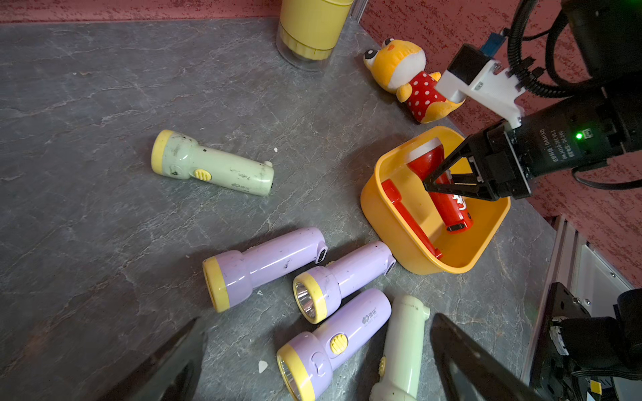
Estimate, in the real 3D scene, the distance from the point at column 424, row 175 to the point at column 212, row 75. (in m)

Approximately 0.341 m.

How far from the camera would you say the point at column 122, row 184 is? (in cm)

The depth is 23.5 cm.

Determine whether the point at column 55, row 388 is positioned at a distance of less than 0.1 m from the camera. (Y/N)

N

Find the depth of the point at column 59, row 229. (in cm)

Somewhere near 20.0 cm.

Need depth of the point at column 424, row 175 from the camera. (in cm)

Around 29.6 cm.

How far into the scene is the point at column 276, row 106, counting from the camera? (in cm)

About 36.5 cm.

